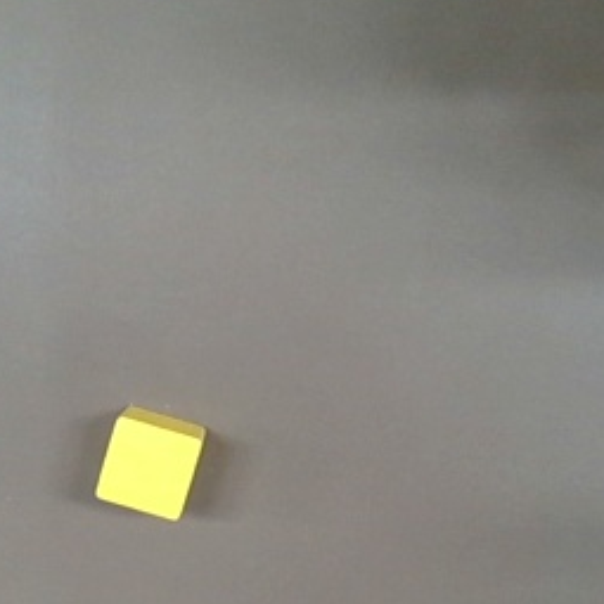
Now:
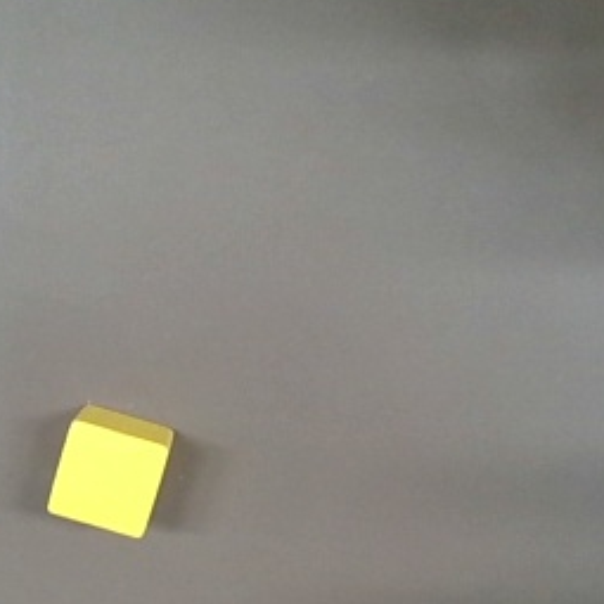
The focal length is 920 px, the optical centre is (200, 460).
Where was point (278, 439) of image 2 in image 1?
[297, 436]
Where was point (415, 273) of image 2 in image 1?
[417, 289]
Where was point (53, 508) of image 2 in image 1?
[100, 494]
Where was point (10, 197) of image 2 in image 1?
[64, 225]
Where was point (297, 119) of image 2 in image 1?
[312, 156]
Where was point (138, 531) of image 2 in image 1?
[175, 515]
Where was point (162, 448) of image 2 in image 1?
[196, 442]
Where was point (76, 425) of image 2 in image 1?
[121, 422]
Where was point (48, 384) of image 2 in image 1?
[95, 388]
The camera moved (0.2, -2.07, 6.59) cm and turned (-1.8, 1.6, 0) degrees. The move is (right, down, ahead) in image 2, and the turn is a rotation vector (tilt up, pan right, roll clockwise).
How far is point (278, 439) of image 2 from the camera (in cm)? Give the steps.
Match in image 1: (297, 436)
Lens distortion: small
Corrected for the turn = (297, 436) rotated by (1.8, -1.6, 0) degrees = (271, 407)
Disparity in y = 407 − 439 = -32 px
Pixels from centre = 407 − 460 = -53 px
Depth = (focal length × move down − pixels from centre × move ahead) ÷ disparity = (920 × (-2.07) − (-53) × 6.59) ÷ (-32) = (-1904.4 − (-349.27)) ÷ (-32) = -1555.13 ÷ (-32) = 48.6 cm
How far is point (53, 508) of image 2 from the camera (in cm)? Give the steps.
Match in image 1: (100, 494)
Lens distortion: small
Corrected for the turn = (100, 494) rotated by (1.8, -1.6, 0) degrees = (74, 465)
Disparity in y = 465 − 508 = -43 px
Pixels from centre = 465 − 460 = 5 px
Depth = (focal length × move down − pixels from centre × move ahead) ÷ disparity = (920 × (-2.07) − 5 × 6.59) ÷ (-43) = (-1904.4 − 32.95) ÷ (-43) = -1937.35 ÷ (-43) = 45.1 cm
